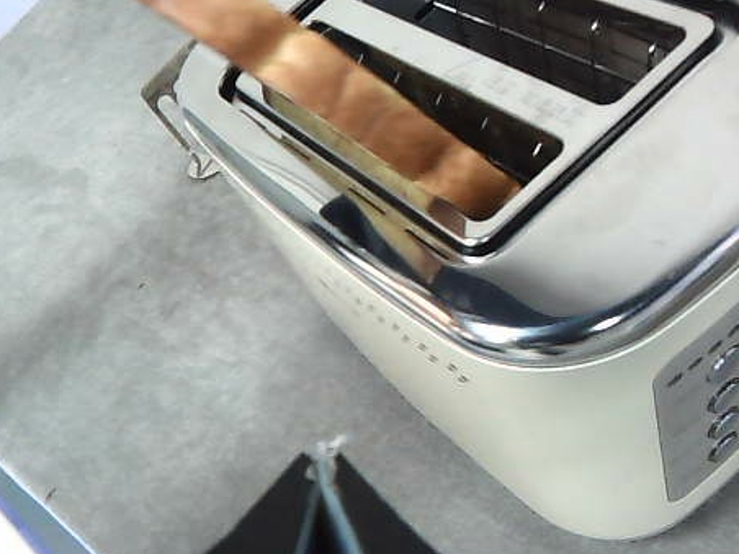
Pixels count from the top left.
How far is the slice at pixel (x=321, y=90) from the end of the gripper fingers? About 4.8 inches.
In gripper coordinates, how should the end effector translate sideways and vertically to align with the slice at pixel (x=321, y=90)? Left 0.1 inches and up 2.3 inches.
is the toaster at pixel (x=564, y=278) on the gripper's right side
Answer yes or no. Yes.
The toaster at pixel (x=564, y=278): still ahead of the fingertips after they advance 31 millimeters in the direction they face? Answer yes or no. Yes.
